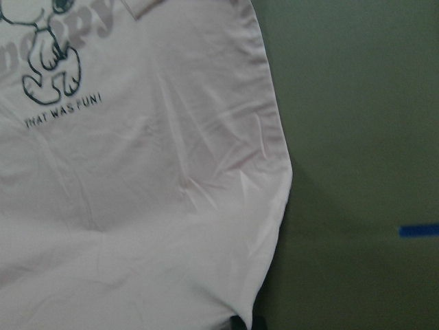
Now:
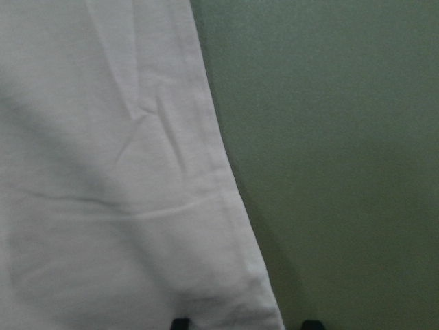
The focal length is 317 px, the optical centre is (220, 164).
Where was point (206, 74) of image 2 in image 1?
out of view
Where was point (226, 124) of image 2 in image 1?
out of view
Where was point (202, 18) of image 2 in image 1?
out of view
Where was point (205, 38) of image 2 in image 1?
out of view
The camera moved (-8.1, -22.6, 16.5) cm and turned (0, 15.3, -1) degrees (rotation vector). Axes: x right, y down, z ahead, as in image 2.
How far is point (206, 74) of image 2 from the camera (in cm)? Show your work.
Same point in image 1: out of view, so can't triangulate
Depth by eye ≈ 14.5 cm
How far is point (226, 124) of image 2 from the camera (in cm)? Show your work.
Same point in image 1: out of view, so can't triangulate
Depth by eye ≈ 14.5 cm
